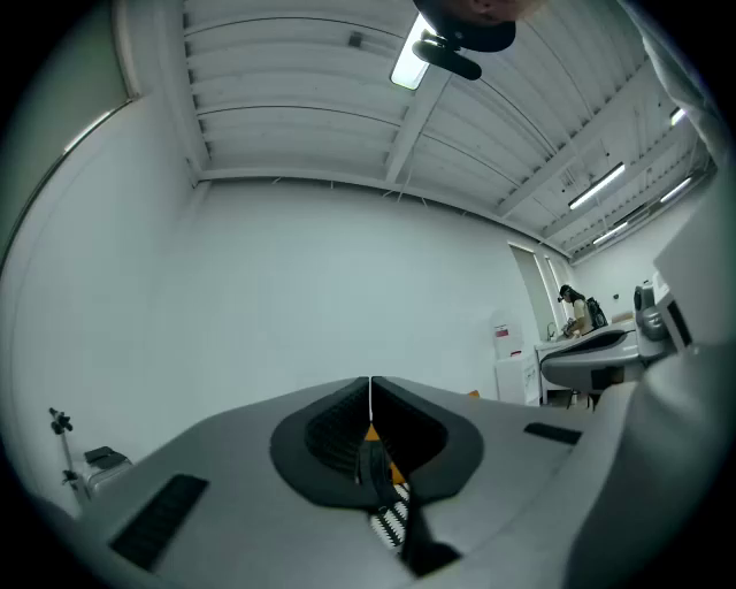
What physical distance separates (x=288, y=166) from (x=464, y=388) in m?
2.44

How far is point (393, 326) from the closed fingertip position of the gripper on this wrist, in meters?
1.15

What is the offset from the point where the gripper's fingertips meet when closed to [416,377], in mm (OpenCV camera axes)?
(330, 548, 1023)

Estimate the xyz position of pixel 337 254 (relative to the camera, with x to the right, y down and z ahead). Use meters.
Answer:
(-0.244, -0.296, 1.313)

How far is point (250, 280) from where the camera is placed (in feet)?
3.45

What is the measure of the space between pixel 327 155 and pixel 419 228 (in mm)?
1154

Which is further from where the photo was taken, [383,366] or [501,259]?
[501,259]

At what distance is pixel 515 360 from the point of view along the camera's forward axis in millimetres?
1135

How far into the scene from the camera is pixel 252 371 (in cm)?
86.7

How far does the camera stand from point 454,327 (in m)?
1.38

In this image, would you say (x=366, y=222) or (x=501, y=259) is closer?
(x=366, y=222)

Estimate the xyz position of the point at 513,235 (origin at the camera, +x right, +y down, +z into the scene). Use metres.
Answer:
(2.537, -1.017, 2.452)

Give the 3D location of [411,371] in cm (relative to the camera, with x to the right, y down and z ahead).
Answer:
(29.4, 54.8, 113.9)

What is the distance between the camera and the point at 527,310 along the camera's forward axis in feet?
5.94

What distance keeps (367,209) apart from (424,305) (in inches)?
41.10

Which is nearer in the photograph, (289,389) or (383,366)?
(289,389)

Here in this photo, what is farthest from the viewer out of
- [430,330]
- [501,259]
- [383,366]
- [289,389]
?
[501,259]

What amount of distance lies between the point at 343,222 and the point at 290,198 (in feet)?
1.82

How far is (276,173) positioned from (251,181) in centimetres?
33.7

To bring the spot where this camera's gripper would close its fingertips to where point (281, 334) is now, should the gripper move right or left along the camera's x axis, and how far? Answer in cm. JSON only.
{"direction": "left", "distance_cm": 55.4}

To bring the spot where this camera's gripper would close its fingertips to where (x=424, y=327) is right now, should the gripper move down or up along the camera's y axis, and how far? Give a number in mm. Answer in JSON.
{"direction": "down", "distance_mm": 213}

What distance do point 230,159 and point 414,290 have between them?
6.918ft

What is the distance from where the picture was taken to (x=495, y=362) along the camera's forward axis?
1354 millimetres

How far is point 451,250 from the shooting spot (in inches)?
67.63

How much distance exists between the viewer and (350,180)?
148.6cm

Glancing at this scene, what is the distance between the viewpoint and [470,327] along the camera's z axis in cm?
142.3

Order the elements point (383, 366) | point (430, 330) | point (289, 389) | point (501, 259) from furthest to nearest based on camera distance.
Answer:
point (501, 259)
point (430, 330)
point (383, 366)
point (289, 389)
